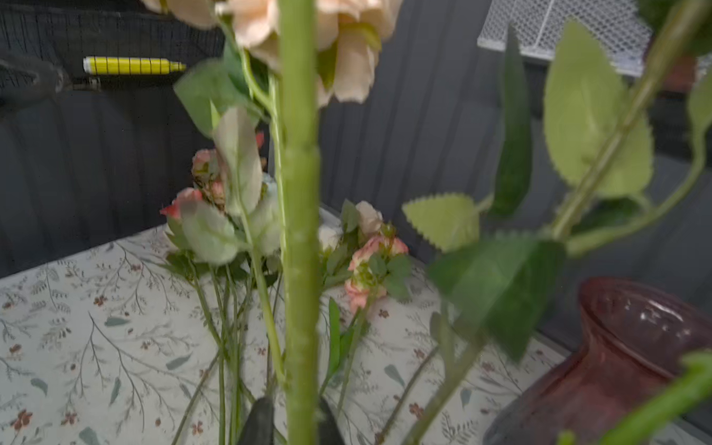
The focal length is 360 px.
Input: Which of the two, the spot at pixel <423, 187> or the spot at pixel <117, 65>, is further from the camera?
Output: The spot at pixel <423, 187>.
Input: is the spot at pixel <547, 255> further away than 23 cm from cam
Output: No.
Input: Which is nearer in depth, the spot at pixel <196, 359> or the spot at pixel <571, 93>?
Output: The spot at pixel <571, 93>.
